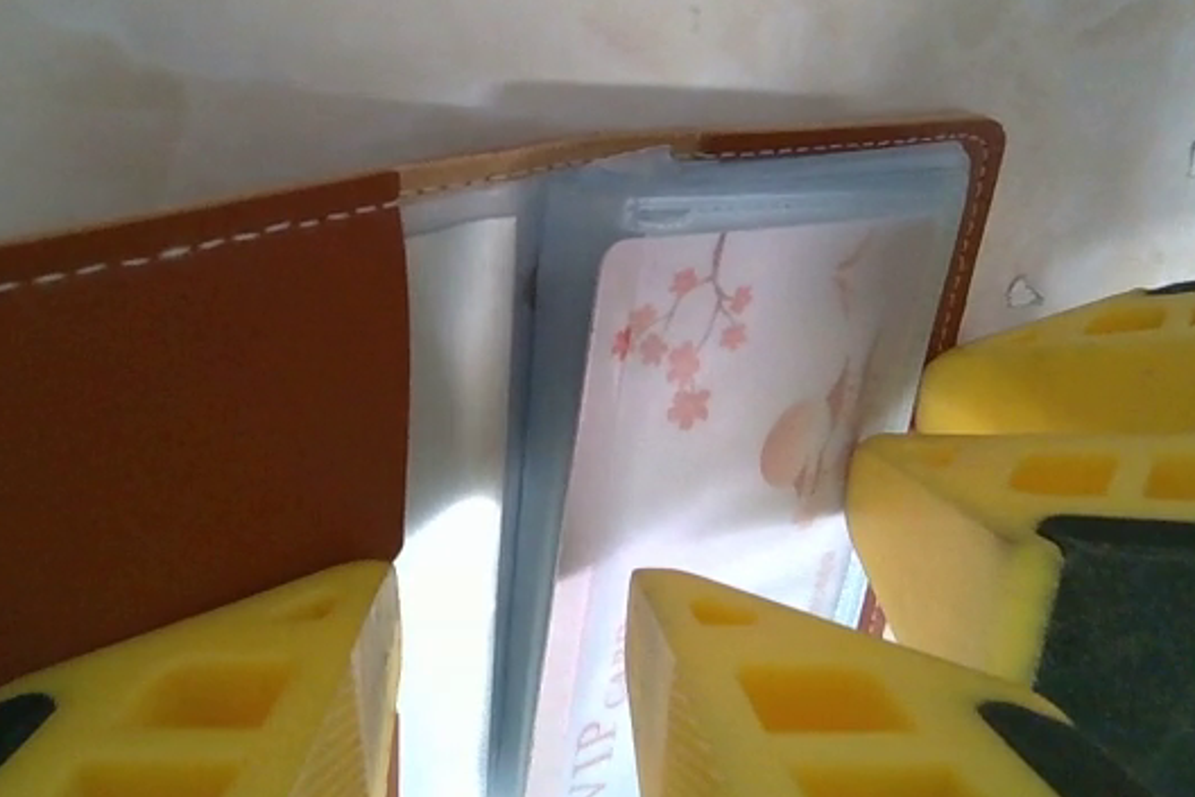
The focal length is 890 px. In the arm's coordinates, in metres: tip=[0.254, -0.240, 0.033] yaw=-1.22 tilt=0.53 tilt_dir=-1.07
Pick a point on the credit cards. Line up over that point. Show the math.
Credit cards: pixel (727, 390)
Going straight down, the gripper lands at: (451, 531)
Offset right in the image ≈ 0.031 m
Offset up in the image ≈ 0.017 m
Image right, in the arm's axes = (cos(yaw), sin(yaw)) = (cos(-1.22), sin(-1.22)) = (0.344, -0.939)
Image up, in the arm's axes = (-sin(yaw), cos(yaw)) = (0.939, 0.344)
Move = offset right * image right + offset up * image up = 0.031 * (0.344, -0.939) + 0.017 * (0.939, 0.344) = (0.027, -0.023) m
New position = tip + move = (0.254, -0.240) + (0.027, -0.023) = (0.281, -0.263) m
Length of the move = sqrt(0.027^2 + (-0.023)^2) = 0.035 m
Lined up already (within 0.02 m)? 0.035 >= 0.02, so no
